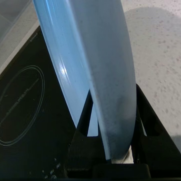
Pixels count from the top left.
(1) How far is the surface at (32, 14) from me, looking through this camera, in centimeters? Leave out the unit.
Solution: 55.2
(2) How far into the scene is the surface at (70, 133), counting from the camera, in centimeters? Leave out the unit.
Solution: 25.7
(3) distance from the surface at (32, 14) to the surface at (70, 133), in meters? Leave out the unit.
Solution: 0.460
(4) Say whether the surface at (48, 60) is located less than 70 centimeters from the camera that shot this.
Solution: yes
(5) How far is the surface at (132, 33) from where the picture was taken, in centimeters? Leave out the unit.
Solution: 26.5
